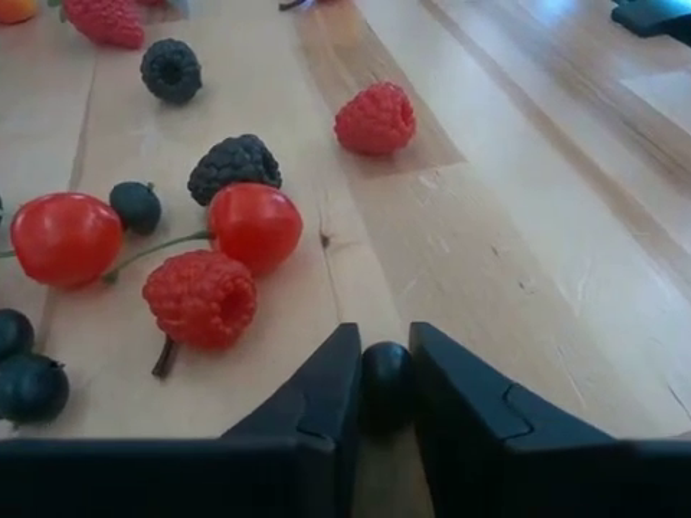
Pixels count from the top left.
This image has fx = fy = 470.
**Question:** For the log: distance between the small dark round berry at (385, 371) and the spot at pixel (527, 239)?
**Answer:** 6.6 cm

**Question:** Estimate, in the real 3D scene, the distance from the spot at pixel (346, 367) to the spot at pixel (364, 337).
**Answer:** 3.5 cm

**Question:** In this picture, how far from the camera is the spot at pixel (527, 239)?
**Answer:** 13.6 cm

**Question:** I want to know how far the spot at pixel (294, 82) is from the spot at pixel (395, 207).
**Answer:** 8.6 cm

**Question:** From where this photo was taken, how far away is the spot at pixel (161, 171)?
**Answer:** 15.8 cm

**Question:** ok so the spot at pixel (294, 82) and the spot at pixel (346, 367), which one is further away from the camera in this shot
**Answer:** the spot at pixel (294, 82)

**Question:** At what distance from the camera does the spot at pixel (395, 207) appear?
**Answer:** 14.6 cm

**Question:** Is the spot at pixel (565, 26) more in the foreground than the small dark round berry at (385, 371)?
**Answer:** no

